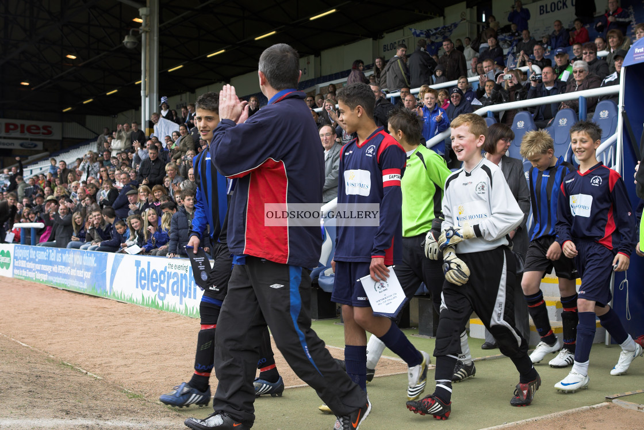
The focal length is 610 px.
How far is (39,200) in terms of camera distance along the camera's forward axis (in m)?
19.2

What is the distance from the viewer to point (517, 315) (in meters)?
5.69

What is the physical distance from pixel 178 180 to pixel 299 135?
33.1 feet

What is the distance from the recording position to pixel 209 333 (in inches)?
159

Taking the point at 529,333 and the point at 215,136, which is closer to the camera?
the point at 215,136

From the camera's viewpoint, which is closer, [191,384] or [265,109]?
[265,109]

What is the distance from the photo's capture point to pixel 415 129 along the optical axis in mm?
4559

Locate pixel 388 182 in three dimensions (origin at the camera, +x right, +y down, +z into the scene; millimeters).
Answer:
(401, -196, 3623)

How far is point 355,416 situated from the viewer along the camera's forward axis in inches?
125

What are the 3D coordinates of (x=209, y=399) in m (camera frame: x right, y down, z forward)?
(-0.75, 1.23, 4.03)

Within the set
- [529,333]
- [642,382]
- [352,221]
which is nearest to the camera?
[352,221]

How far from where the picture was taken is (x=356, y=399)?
320 cm

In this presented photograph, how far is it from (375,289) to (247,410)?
3.33ft

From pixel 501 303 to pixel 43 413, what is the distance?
2.86 metres

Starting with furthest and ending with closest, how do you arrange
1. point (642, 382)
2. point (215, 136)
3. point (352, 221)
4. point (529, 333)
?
point (529, 333)
point (642, 382)
point (352, 221)
point (215, 136)

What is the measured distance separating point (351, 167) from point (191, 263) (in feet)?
4.52

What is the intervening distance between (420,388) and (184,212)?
604 cm

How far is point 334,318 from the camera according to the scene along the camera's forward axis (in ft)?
26.3

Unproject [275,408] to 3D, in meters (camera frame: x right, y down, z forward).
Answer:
(-0.31, 1.28, 3.99)

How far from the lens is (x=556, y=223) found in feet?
16.1

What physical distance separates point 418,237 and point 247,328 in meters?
1.78

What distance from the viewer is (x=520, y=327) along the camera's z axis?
569 cm
